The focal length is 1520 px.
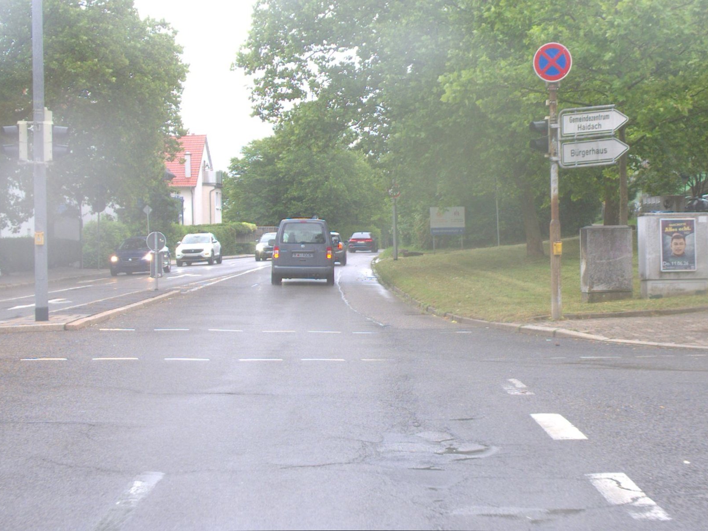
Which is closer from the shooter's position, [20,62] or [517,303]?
[517,303]

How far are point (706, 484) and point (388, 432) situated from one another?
2955 mm

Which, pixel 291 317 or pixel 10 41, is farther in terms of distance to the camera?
pixel 10 41

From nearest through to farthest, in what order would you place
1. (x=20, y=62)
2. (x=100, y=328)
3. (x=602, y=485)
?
(x=602, y=485) → (x=100, y=328) → (x=20, y=62)

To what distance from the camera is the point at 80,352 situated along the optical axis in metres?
17.6

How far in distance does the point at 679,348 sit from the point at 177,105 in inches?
1455

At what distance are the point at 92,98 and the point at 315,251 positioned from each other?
60.4ft

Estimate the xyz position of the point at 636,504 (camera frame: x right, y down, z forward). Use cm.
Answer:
(160, 135, 859)

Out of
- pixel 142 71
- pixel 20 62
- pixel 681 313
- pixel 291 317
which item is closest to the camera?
pixel 681 313

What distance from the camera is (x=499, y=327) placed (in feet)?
77.5

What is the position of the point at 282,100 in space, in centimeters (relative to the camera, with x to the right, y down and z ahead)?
(-223, -512, 4738)

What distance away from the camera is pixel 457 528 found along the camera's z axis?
8.04m

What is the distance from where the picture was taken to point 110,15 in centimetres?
5334

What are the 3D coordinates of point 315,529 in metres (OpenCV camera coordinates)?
(-0.20, 1.35, 7.83)

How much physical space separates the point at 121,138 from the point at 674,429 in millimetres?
46144

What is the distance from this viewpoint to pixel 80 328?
70.9 ft

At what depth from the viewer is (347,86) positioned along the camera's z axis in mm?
46205

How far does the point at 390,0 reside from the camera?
42.7 metres

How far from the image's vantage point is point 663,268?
25.4 m

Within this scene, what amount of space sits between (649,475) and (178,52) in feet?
157

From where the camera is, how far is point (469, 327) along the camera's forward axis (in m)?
23.7

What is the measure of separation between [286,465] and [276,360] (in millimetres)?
7341

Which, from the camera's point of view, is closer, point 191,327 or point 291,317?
point 191,327
